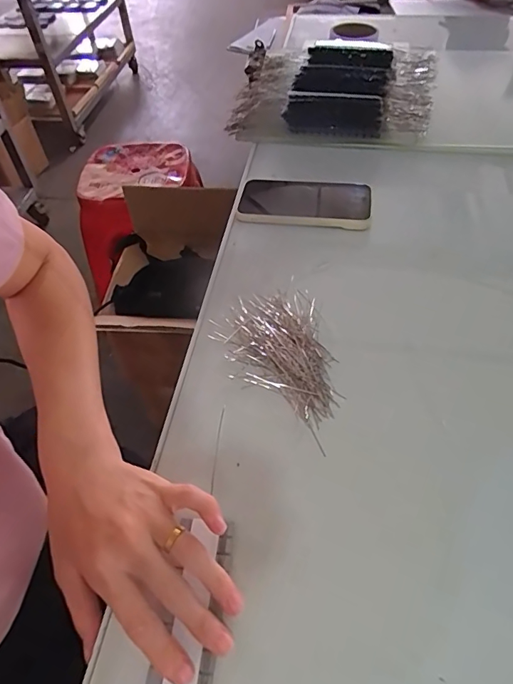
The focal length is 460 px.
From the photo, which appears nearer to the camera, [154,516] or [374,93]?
[154,516]

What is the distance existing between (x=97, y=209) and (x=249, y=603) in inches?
41.53

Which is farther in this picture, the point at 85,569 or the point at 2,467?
the point at 2,467

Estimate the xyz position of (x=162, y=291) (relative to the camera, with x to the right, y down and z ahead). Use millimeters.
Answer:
(-174, -95, 864)

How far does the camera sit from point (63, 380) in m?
0.363

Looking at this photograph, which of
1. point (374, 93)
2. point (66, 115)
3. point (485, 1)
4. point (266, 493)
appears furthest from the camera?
point (66, 115)

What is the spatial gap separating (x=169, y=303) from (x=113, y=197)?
43.3 centimetres

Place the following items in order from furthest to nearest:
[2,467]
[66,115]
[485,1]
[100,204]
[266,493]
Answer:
[66,115]
[485,1]
[100,204]
[2,467]
[266,493]

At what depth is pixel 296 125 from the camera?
64.2 centimetres

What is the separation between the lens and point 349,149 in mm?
652

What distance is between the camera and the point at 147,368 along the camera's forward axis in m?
0.987

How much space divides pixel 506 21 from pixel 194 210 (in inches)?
35.41

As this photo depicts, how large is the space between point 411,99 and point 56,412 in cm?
62.9

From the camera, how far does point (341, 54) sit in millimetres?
715

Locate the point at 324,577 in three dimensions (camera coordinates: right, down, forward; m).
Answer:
(0.046, 0.157, 0.319)

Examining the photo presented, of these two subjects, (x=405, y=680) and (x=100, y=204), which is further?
(x=100, y=204)

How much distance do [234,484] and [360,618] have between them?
120mm

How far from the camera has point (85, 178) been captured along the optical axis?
1.208 m

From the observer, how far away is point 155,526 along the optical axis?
1.011 feet

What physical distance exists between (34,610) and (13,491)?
0.304 ft

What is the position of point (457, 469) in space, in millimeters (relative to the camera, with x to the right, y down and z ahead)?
(166, 104, 385)

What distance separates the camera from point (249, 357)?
421mm

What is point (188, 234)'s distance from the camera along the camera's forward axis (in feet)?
3.331
